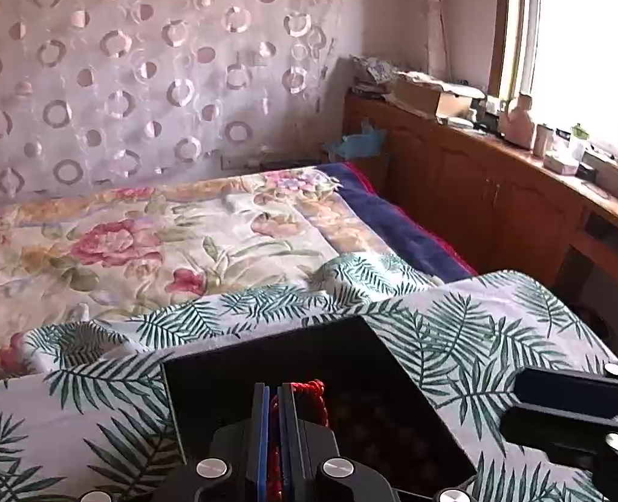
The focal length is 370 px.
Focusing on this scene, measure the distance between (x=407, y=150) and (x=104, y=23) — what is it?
1602 millimetres

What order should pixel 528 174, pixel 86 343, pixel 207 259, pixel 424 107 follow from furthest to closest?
pixel 424 107, pixel 528 174, pixel 207 259, pixel 86 343

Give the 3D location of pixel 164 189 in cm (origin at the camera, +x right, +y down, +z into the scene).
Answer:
(-49.8, -22.6, 122.7)

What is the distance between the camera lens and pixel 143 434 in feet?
0.65

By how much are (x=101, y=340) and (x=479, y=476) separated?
1.849ft

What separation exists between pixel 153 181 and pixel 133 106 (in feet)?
1.43

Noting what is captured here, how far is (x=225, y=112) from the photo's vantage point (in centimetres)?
186.8

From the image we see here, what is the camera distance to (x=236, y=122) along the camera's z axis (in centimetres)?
192.1

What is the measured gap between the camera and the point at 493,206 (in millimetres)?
1365

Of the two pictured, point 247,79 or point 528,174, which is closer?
point 528,174

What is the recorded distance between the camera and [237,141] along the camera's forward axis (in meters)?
1.97

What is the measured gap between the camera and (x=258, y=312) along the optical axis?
0.70 meters

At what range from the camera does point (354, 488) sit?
0.07 m

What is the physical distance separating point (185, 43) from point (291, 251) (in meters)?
1.35

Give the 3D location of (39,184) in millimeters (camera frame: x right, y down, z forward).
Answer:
(-1376, -402, 1548)

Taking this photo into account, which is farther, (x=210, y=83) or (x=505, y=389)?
(x=210, y=83)

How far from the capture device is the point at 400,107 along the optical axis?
1.77 metres
